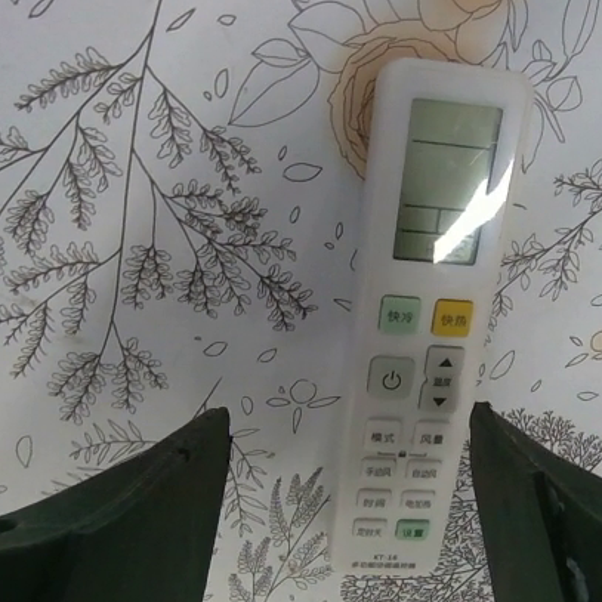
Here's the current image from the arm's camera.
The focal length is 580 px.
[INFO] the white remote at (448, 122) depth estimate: 134 millimeters
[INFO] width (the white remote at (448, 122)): 36 millimeters
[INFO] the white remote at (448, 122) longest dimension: 147 millimeters
